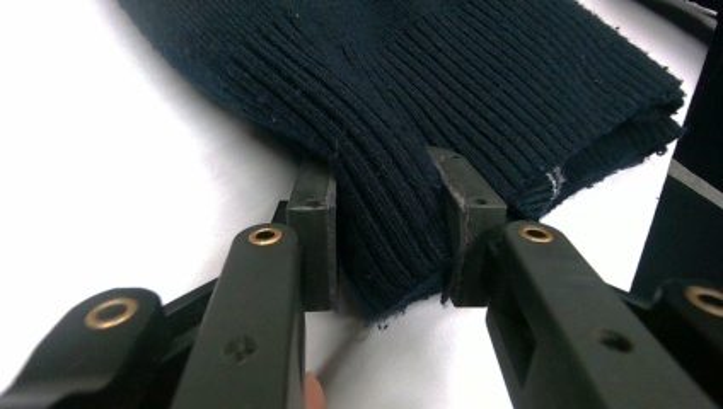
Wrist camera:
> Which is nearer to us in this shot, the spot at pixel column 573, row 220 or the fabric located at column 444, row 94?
The fabric located at column 444, row 94.
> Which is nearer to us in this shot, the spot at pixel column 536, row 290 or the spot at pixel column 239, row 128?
The spot at pixel column 536, row 290.
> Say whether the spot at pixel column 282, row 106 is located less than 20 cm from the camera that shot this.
Yes.
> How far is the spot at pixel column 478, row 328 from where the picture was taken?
12.0 cm.
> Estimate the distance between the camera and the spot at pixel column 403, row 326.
11.5 cm.
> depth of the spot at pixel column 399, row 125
10.5 cm.
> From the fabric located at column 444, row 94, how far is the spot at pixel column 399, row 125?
2.8 cm.
